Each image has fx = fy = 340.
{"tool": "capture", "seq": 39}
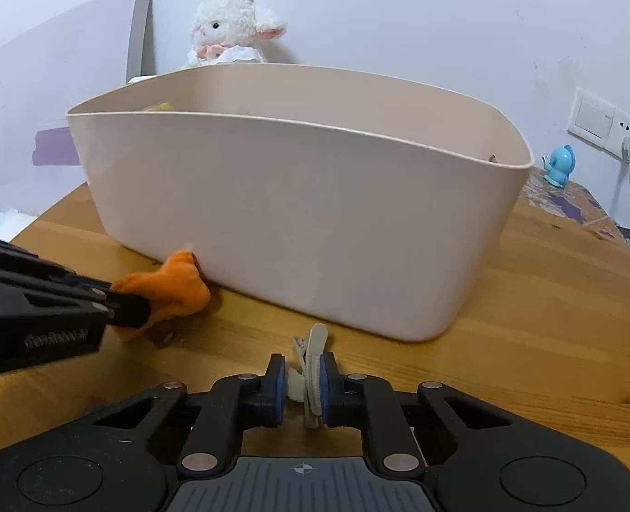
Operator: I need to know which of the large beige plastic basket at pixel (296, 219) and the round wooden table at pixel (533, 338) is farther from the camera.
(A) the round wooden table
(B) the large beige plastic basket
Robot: (A) the round wooden table
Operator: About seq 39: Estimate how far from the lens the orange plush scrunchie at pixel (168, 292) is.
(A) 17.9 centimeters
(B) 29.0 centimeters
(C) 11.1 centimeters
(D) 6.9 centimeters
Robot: (A) 17.9 centimeters
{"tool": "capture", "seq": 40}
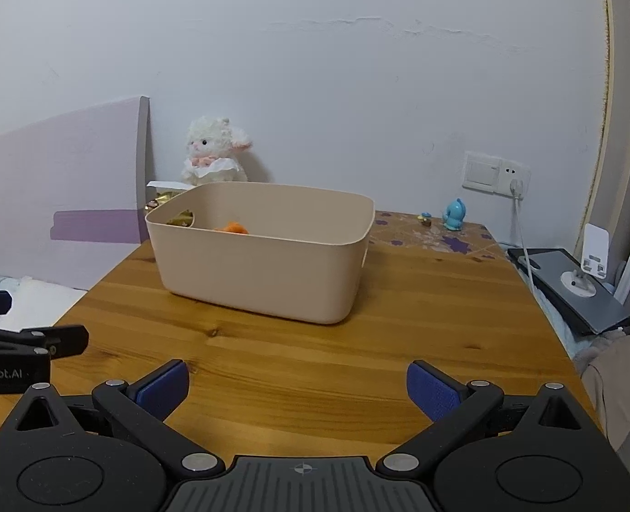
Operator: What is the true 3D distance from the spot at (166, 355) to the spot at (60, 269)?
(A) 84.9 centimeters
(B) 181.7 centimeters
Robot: (A) 84.9 centimeters
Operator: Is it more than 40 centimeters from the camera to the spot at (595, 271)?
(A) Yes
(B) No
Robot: (A) Yes
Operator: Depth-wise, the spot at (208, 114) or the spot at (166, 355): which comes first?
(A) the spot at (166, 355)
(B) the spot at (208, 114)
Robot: (A) the spot at (166, 355)
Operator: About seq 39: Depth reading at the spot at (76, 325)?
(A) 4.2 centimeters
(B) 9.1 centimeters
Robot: (B) 9.1 centimeters
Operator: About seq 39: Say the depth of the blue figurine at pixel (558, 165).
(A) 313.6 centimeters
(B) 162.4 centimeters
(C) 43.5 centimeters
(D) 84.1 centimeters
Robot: (C) 43.5 centimeters
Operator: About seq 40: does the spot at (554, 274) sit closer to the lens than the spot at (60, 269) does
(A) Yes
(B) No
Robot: (A) Yes
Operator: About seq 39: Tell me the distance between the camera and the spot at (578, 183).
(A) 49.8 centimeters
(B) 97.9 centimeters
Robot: (A) 49.8 centimeters
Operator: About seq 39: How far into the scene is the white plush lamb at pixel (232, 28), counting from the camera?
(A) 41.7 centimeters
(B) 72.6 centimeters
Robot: (A) 41.7 centimeters
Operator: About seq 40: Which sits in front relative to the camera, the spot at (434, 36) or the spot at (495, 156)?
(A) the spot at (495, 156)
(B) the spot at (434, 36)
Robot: (B) the spot at (434, 36)
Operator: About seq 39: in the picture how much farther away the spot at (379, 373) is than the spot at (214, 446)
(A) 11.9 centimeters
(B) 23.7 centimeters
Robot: (A) 11.9 centimeters
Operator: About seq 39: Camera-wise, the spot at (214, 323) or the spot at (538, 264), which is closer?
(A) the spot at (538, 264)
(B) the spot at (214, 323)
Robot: (B) the spot at (214, 323)
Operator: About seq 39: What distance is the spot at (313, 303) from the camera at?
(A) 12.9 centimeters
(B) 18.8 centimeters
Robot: (B) 18.8 centimeters
